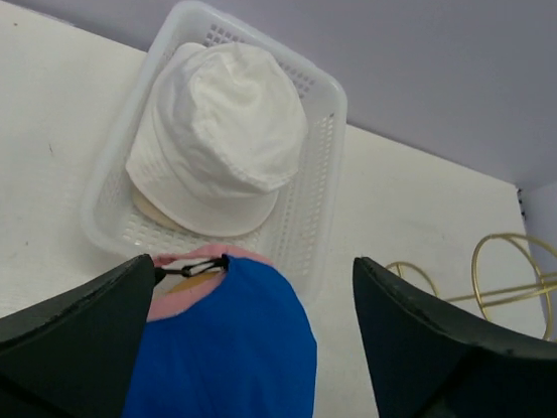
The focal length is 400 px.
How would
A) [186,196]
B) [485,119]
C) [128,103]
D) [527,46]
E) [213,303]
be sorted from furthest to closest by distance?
[485,119], [527,46], [186,196], [128,103], [213,303]

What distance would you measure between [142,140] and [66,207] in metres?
0.119

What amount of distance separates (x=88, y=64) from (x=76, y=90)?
0.143 feet

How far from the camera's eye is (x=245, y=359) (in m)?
0.235

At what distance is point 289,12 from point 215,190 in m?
0.253

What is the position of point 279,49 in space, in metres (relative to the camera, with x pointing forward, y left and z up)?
(0.542, -0.001, 0.216)

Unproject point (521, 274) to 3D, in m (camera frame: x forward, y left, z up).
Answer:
(0.800, -0.487, -0.132)

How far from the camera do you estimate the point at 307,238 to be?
0.491m

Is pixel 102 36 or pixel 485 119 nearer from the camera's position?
pixel 102 36

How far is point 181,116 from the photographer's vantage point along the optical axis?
399 mm

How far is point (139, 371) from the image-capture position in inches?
8.75

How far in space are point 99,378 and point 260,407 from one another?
0.157m

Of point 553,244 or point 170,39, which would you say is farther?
point 553,244

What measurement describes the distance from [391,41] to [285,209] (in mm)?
268

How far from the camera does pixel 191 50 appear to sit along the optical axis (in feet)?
1.681

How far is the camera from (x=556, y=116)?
2.244 ft

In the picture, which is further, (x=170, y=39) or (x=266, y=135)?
(x=170, y=39)

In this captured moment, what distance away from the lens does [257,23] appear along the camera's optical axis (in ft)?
1.713

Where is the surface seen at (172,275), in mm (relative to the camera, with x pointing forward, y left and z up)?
(284, 77, -48)

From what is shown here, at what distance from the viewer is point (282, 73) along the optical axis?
1.472 ft

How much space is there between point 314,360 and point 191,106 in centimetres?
26.3

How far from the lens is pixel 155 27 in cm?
53.3

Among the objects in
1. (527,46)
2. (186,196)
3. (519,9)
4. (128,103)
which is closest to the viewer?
(128,103)
